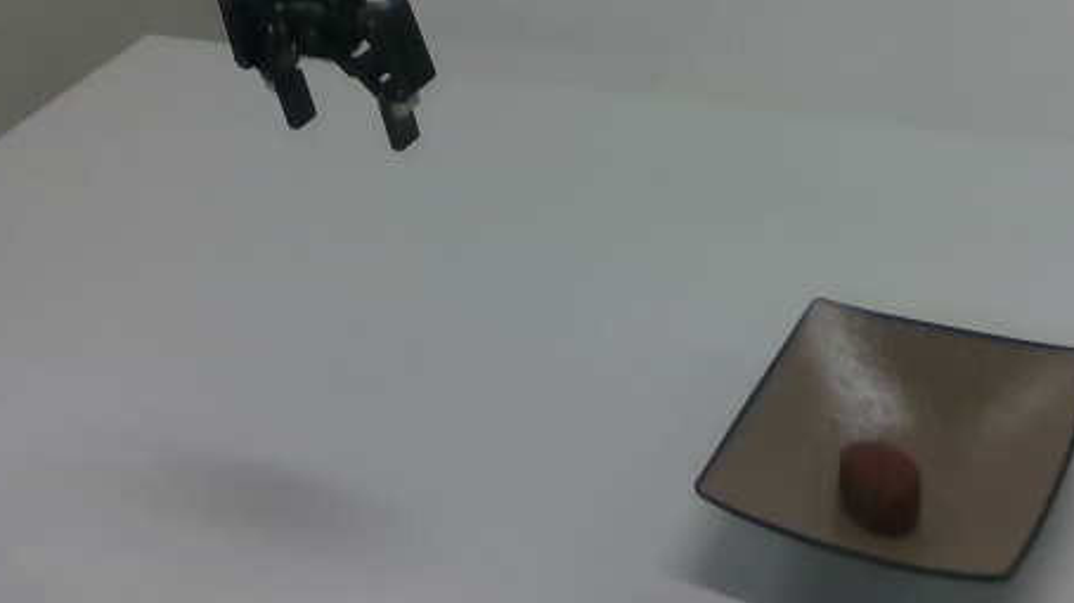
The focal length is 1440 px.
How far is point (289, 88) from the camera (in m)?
0.952
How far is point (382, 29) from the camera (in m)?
0.853
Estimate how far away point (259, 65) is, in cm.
95.0
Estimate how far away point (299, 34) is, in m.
0.900
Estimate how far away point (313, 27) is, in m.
0.876
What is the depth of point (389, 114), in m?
0.899
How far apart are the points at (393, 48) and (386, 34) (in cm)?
1.0
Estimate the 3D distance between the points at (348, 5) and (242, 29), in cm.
9.8
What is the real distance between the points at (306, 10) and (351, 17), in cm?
3.5
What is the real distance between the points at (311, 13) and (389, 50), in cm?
6.1
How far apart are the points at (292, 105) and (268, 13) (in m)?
0.076
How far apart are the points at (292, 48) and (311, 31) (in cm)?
4.0
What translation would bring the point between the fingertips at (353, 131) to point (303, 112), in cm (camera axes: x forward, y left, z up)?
2.0, 3.7, 1.3
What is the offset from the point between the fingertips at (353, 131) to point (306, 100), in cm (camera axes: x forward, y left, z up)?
2.0, 3.5, 2.1
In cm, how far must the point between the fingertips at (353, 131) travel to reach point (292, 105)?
4.7
